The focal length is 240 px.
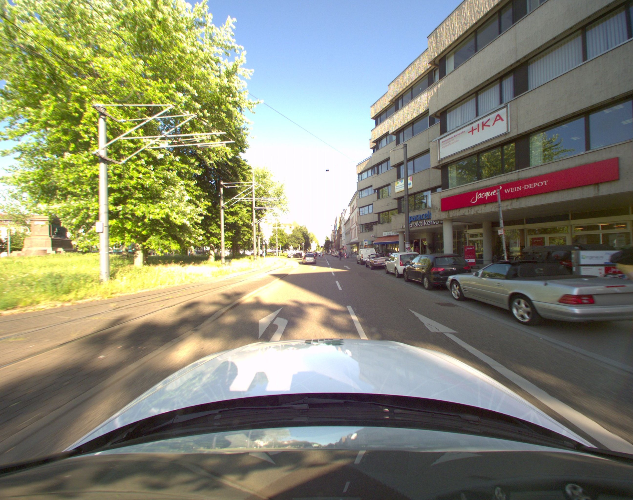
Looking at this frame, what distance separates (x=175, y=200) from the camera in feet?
44.7

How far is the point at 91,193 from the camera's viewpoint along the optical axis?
1279 cm

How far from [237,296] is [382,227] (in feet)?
105

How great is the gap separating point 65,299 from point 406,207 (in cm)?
2299

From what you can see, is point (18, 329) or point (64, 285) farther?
point (64, 285)

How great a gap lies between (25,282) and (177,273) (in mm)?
5104

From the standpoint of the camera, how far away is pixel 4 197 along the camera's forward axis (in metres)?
49.7

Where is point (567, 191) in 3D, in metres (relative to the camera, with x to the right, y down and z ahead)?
(11.44, -2.64, 11.01)

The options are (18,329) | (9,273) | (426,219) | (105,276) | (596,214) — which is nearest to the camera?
(18,329)

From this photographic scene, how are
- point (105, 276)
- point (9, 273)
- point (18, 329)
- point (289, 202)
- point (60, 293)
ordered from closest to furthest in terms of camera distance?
point (18, 329)
point (60, 293)
point (105, 276)
point (9, 273)
point (289, 202)

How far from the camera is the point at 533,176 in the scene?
11999mm

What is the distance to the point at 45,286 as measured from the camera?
7.51 metres

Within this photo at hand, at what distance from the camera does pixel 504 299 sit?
558 centimetres

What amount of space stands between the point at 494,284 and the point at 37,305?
12.3 meters

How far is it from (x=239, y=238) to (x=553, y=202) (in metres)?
28.2

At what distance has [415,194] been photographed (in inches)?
1013

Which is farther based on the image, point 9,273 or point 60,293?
point 9,273

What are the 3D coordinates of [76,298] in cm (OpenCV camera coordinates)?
(-767, 154, 743)

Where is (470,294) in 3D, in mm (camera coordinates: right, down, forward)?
(4370, 1313, 6908)

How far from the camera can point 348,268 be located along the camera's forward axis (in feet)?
68.0

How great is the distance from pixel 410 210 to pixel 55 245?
47584mm

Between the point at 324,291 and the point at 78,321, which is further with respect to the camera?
the point at 324,291

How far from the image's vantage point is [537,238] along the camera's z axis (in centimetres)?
1687
